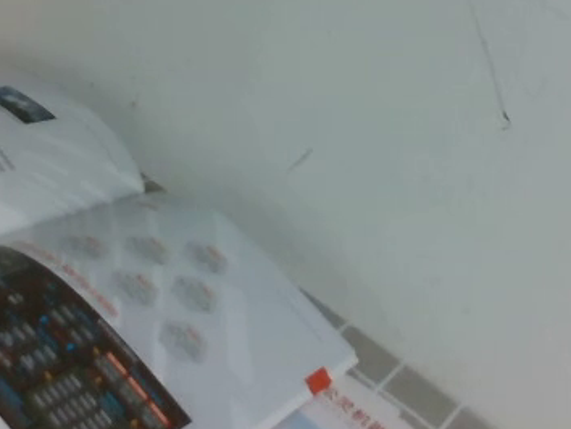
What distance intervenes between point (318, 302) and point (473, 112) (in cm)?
19.0

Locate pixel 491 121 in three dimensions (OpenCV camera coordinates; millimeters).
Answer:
(123, -55, 581)

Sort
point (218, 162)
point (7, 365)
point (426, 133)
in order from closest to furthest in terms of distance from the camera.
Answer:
point (7, 365) < point (426, 133) < point (218, 162)

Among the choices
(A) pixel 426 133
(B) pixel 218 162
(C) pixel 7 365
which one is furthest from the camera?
(B) pixel 218 162

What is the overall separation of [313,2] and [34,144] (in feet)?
0.712

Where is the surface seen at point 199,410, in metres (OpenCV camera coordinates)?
(-0.048, 0.108, 0.545)

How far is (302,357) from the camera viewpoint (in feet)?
2.038

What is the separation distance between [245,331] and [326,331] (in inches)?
2.47

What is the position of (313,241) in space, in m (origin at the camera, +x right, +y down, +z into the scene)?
(0.020, 0.019, 0.686)

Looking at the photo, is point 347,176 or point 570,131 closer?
point 570,131

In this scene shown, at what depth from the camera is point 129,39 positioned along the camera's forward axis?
718mm

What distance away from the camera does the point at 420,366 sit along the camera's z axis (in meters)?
0.668

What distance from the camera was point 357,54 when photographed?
2.021 ft

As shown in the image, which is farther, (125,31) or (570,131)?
(125,31)

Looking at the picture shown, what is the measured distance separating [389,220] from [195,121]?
165mm

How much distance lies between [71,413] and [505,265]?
0.905 feet

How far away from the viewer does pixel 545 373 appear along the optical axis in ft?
2.034

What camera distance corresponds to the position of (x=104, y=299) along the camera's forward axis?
586mm

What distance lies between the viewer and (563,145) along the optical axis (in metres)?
0.561

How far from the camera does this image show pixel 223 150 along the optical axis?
2.310 feet

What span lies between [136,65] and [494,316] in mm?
316

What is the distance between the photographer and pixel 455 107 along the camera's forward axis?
59.0 centimetres
